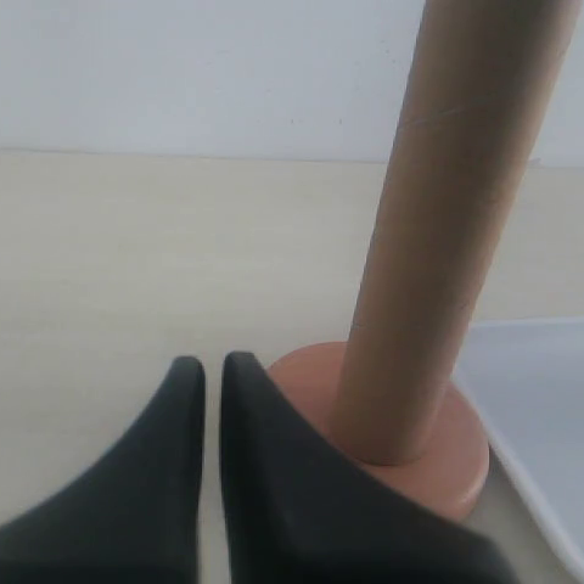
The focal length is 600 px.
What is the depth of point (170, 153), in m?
0.706
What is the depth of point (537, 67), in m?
0.197
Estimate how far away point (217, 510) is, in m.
0.317
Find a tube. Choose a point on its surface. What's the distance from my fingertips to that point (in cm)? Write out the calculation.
Where the fingertips would meet: at (221, 424), depth ≈ 12.0 cm
Tube: at (434, 231), depth ≈ 23.3 cm
Ahead = object depth − fingertip depth = 23.3 − 12.0 = 11.3 cm
Right of the fingertips ≈ 8.4 cm
Down from the fingertips ≈ -4.5 cm
Straight-line distance = √(ahead² + right² + down²) = √(11.3² + 8.4² + (-4.5)²) = 14.8 cm
